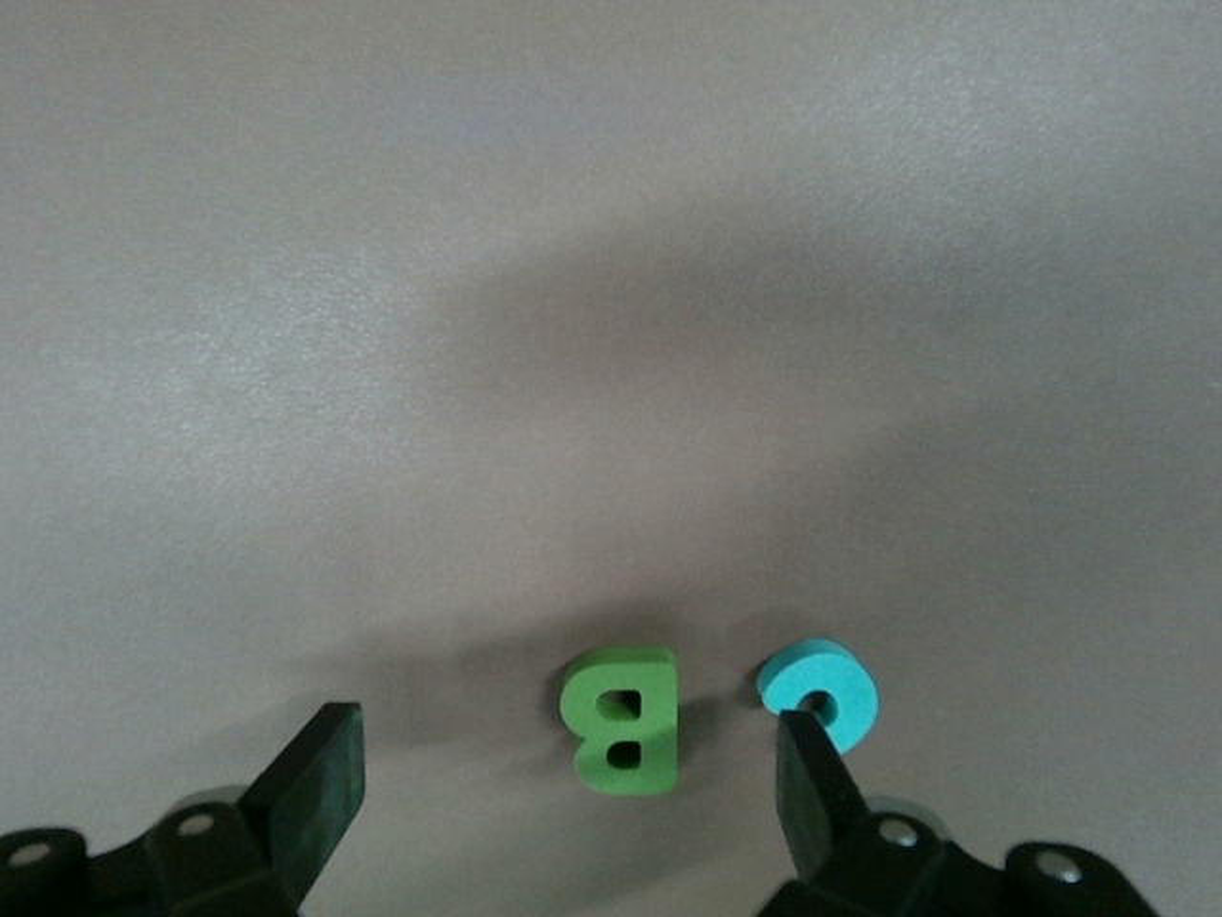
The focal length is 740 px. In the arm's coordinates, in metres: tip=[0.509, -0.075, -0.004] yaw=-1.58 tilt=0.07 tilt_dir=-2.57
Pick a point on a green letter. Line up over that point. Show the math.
Green letter: pixel (621, 688)
Spot straight below the gripper: (570, 746)
Error right in the image ≈ 0.012 m
Error up in the image ≈ 0.013 m
Image right, in the arm's axes = (cos(yaw), sin(yaw)) = (cos(-1.58), sin(-1.58)) = (-0.009, -1.000)
Image up, in the arm's axes = (-sin(yaw), cos(yaw)) = (1.000, -0.009)
Move = error right × image right + error up × image up = 0.012 × (-0.009, -1.000) + 0.013 × (1.000, -0.009) = (0.013, -0.012) m
Target = tip + move = (0.509, -0.075) + (0.013, -0.012) = (0.522, -0.087) m
Length of the move = √(0.013² + (-0.012)²) = 0.018 m
Lined up already (within 0.02 m)? 0.018 < 0.02, so yes
